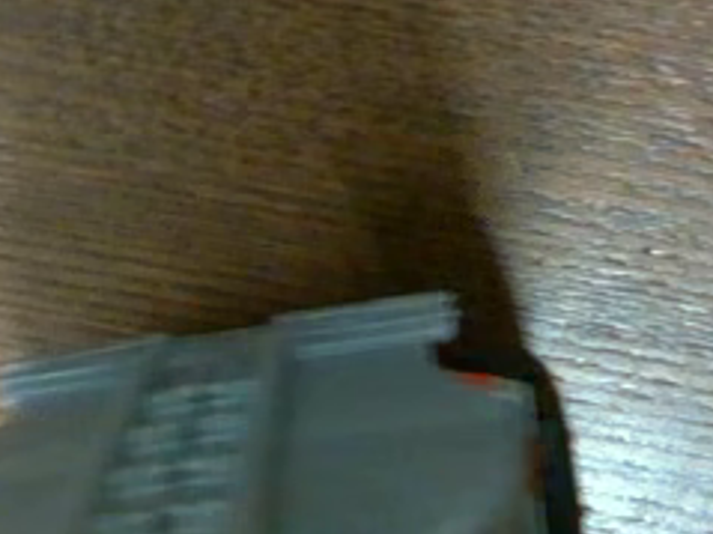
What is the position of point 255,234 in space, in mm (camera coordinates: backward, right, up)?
(-117, -13, 4)

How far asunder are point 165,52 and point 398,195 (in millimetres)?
32

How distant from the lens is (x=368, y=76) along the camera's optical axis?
0.111 m

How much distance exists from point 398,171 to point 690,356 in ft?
0.139

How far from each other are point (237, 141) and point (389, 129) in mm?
18

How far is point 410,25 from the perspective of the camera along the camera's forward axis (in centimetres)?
10.9

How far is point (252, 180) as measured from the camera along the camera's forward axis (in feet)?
0.376

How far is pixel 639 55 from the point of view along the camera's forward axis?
0.362ft

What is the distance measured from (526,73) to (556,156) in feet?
0.034

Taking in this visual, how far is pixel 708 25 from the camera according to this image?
10.9 cm

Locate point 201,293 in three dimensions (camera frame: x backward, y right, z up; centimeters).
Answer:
(-12.0, -2.0, -0.3)

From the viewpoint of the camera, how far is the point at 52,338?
0.122 meters

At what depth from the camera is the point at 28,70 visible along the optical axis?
11.0cm

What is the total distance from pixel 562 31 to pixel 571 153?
0.014m

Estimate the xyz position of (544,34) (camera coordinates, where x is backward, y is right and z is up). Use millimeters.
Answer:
(-109, 20, 25)

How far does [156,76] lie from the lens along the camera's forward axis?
0.110m

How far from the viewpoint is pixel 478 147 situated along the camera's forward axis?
0.114 meters
